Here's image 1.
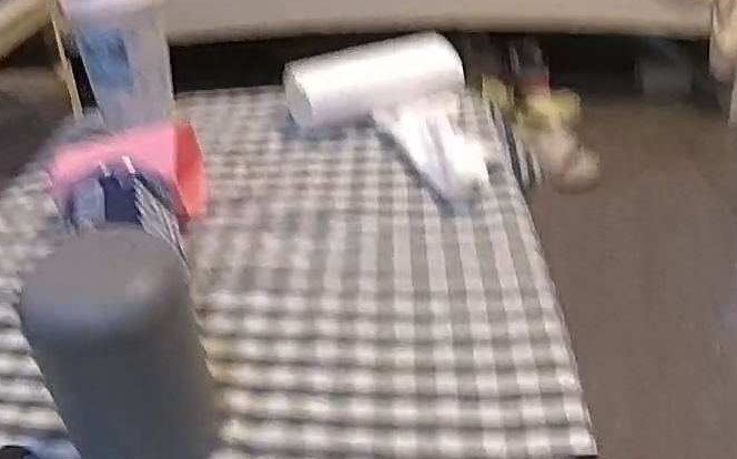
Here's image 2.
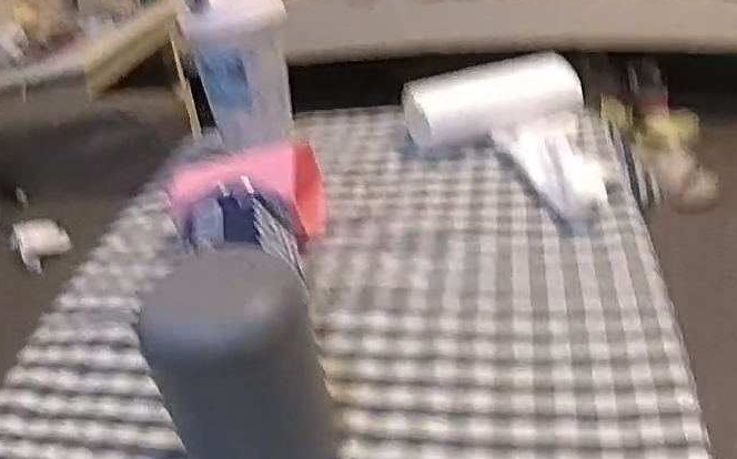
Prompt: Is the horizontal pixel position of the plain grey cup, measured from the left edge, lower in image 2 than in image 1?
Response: no

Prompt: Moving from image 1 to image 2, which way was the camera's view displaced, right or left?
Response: left

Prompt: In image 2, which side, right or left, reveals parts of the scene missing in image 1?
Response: left

